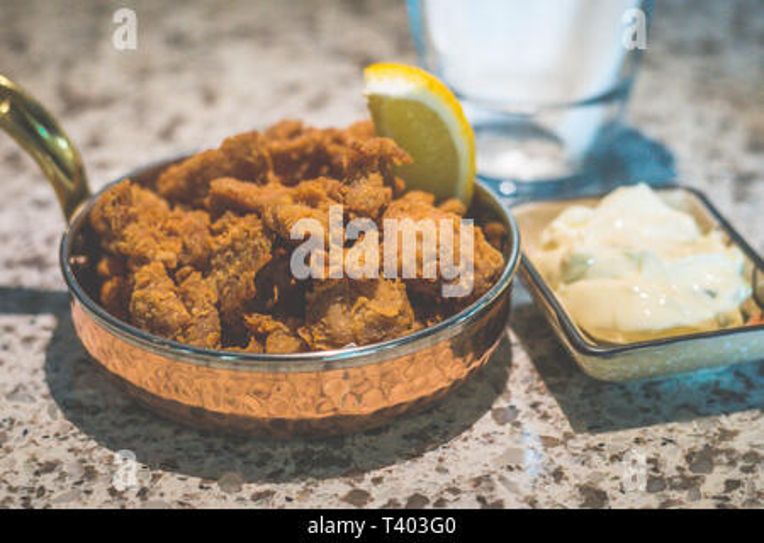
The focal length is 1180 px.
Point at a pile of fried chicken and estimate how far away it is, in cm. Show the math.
Position in the image: (247, 243)
Endpoints: (101, 250), (501, 236)
Span in pixels = sqrt((501 - 101)^2 + (250 - 236)^2) = 400 px
Actual span: about 11.9 cm
Depth = focal length * actual span / span in pixels = 1180 * 11.9 / 400 = 35.1 cm
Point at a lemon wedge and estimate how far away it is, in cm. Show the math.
Position in the image: (423, 128)
Endpoints: (381, 63), (469, 202)
Span in pixels = sqrt((469 - 381)^2 + (202 - 63)^2) = 165 px
Actual span: about 5.2 cm
Depth = focal length * actual span / span in pixels = 1180 * 5.2 / 165 = 37.2 cm
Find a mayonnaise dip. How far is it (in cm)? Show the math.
Position in the image: (640, 268)
Endpoints: (540, 246), (749, 294)
Span in pixels = sqrt((749 - 540)^2 + (294 - 246)^2) = 214 px
Actual span: about 6.8 cm
Depth = focal length * actual span / span in pixels = 1180 * 6.8 / 214 = 37.5 cm
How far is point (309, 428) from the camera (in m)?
0.332
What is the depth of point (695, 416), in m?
0.355
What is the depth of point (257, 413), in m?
0.327
